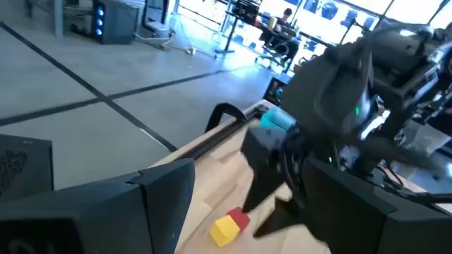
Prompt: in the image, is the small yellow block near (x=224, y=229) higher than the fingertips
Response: No.

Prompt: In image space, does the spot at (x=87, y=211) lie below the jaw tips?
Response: Yes.

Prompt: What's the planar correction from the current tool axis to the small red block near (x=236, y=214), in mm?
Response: 2 millimeters to the right; 203 millimeters down.

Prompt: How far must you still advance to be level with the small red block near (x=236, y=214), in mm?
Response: About 207 millimeters.

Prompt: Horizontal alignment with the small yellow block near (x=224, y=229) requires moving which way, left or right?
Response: Left.

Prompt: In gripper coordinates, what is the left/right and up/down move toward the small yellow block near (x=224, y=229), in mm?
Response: 16 millimeters to the left; 204 millimeters down.

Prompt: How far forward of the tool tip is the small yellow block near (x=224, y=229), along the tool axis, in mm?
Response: About 175 millimeters.

